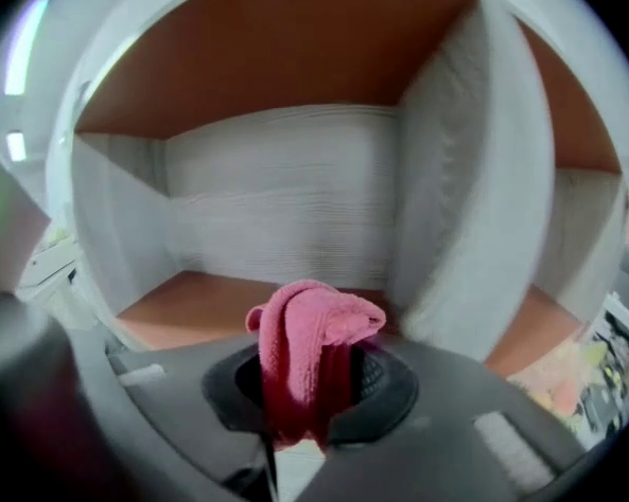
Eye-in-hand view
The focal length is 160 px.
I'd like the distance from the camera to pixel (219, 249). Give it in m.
0.191 m
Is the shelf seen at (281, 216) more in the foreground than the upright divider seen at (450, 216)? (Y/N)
N
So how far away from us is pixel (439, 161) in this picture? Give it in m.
0.074 m
